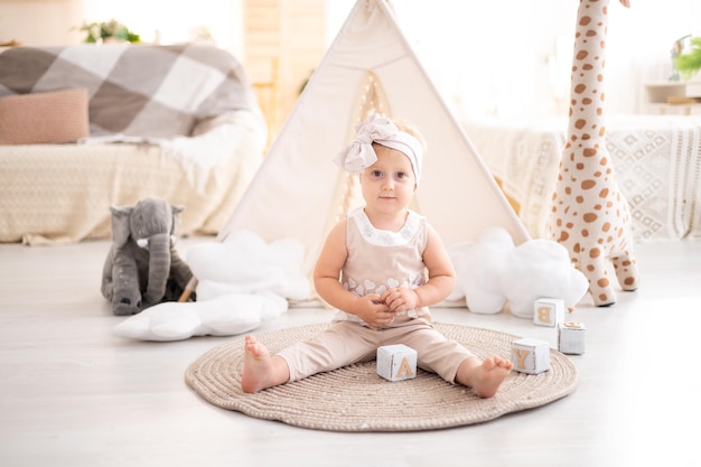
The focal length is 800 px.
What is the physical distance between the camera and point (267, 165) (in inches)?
97.3

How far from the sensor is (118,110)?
14.3 ft

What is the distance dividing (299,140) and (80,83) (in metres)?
2.35

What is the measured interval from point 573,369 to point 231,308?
2.87 feet

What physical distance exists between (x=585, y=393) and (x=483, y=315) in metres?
0.74

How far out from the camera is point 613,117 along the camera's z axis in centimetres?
423

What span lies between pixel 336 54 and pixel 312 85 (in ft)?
0.42

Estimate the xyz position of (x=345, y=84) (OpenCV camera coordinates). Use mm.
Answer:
(-16, -478, 2564)

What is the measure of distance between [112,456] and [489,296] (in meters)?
1.32

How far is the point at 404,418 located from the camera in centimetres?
142

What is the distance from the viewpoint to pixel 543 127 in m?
3.59

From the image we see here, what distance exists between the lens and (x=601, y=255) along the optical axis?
2.36 meters

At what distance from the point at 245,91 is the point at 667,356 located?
3.21m

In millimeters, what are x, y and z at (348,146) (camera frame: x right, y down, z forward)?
(-4, -192, 1752)

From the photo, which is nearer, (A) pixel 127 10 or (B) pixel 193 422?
(B) pixel 193 422

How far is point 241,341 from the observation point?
1971 mm

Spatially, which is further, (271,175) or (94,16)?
(94,16)

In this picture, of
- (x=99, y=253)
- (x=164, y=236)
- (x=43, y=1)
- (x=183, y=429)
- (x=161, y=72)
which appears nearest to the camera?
(x=183, y=429)

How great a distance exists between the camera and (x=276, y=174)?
252 centimetres

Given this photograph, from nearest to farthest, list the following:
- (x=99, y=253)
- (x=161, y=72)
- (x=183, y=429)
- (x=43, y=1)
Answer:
(x=183, y=429)
(x=99, y=253)
(x=161, y=72)
(x=43, y=1)

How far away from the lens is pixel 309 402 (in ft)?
4.90

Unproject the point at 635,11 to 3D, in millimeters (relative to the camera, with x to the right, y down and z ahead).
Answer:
(2171, -1689, 6082)

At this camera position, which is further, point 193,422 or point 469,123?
point 469,123
